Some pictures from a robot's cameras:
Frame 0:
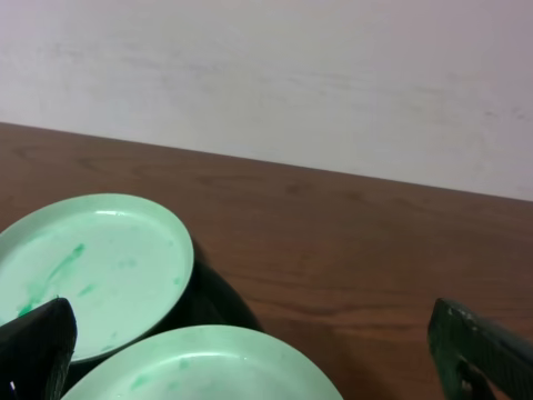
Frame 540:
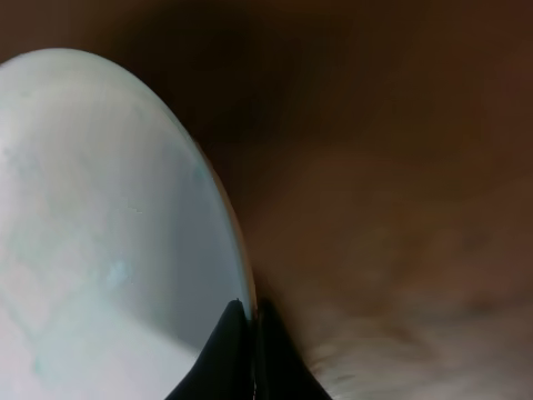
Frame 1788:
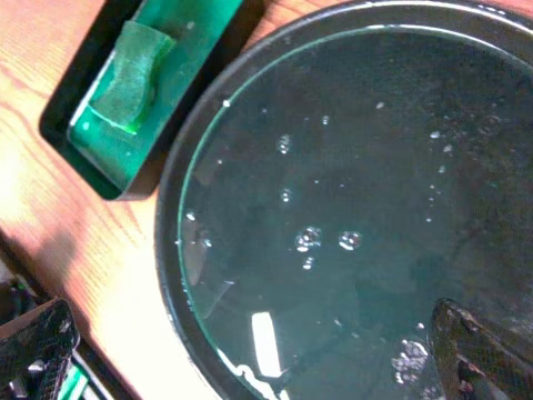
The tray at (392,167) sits twenty-eight centimetres from the camera.
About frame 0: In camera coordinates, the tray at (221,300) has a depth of thirty-one centimetres.
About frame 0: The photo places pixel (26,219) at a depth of thirty-three centimetres.
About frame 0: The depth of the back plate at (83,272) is thirty-one centimetres.
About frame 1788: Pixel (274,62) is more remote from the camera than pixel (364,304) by six centimetres.
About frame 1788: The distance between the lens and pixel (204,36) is thirty-eight centimetres.
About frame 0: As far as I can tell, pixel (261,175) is fifty-five centimetres from the camera.
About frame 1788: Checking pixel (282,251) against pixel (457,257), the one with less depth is pixel (457,257).
